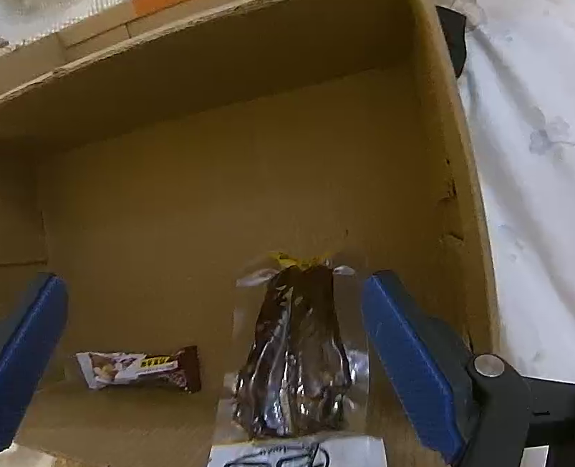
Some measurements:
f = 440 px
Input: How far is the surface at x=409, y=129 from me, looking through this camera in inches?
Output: 9.0 in
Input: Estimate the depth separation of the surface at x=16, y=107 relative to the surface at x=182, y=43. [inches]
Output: 1.1 in
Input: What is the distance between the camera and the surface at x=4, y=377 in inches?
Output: 2.9 in
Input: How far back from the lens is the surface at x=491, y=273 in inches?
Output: 5.2 in
